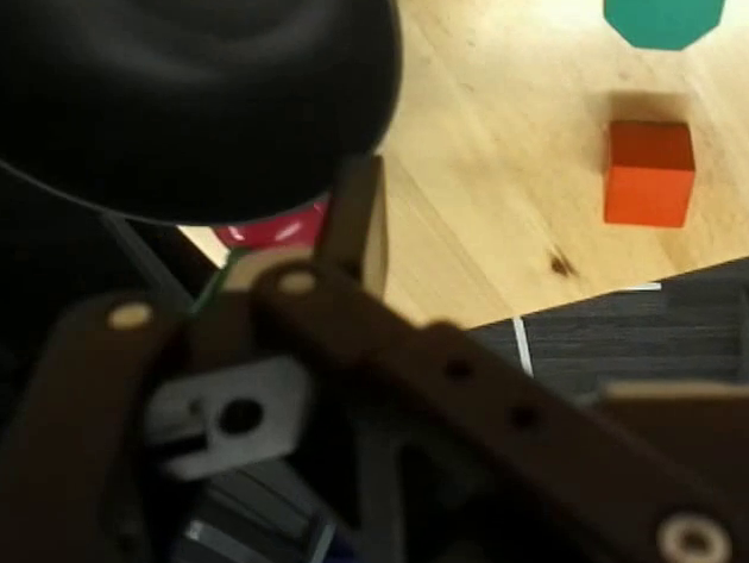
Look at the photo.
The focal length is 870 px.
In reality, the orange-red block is 3.5 centimeters wide.
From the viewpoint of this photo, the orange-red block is 35.5 centimeters away.
